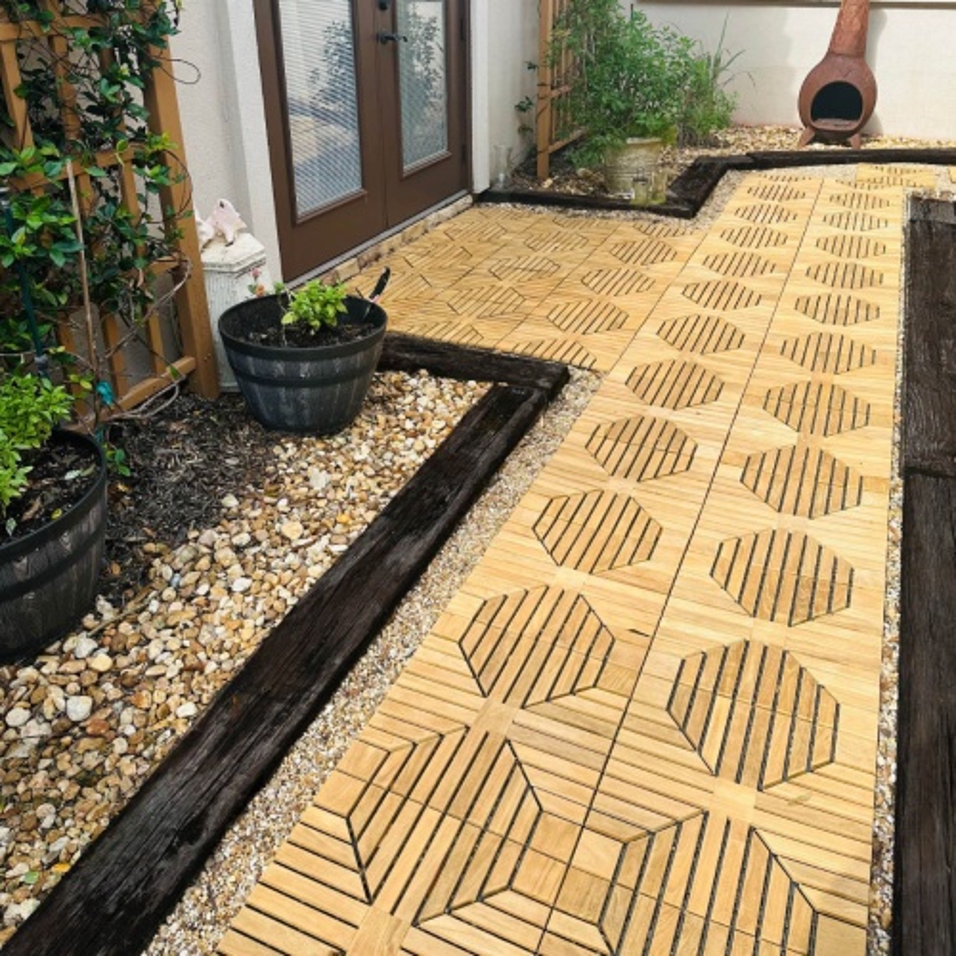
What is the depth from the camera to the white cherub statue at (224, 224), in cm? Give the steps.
Edges: (195, 224), (246, 224)
True span across the line of sight ≈ 16.9 cm
Span in the image = 246 - 195 = 51 px
Focal length ≈ 910 px
Depth = focal length * true span / span in the image = 910 * 16.9 / 51 = 301.5 cm
